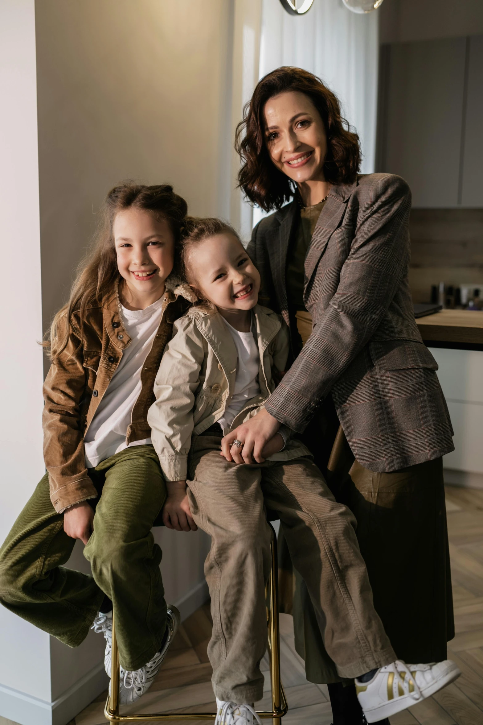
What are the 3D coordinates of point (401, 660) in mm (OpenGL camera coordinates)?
(322, -599, -1206)

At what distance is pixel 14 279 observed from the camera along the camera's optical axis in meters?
1.52

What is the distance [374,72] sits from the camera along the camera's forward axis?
3.73m

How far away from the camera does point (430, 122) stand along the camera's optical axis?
4008 mm

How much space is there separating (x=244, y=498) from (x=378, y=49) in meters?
3.73

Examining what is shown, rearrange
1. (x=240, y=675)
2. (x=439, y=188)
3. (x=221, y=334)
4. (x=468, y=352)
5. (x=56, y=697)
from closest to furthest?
(x=240, y=675)
(x=221, y=334)
(x=56, y=697)
(x=468, y=352)
(x=439, y=188)

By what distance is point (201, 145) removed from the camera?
2.06m

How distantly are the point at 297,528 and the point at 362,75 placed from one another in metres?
3.05

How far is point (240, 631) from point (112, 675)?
1.53ft

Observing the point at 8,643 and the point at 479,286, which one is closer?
the point at 8,643

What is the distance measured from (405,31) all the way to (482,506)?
323cm

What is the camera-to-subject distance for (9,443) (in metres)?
1.62

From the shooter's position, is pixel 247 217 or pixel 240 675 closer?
pixel 240 675

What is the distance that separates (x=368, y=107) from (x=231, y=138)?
1.78m

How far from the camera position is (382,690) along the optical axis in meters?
1.12

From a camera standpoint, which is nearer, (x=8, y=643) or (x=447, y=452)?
(x=447, y=452)

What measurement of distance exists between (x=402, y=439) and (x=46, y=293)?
93cm

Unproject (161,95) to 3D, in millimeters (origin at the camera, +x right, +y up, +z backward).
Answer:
(-247, 822, -1843)

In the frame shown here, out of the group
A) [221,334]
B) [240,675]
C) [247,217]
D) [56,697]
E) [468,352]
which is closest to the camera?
[240,675]

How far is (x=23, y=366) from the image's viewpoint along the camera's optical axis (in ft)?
5.11

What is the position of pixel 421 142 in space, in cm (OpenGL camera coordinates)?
(122, 149, -405)

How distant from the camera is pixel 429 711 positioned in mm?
1714

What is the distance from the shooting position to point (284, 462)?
1.34m
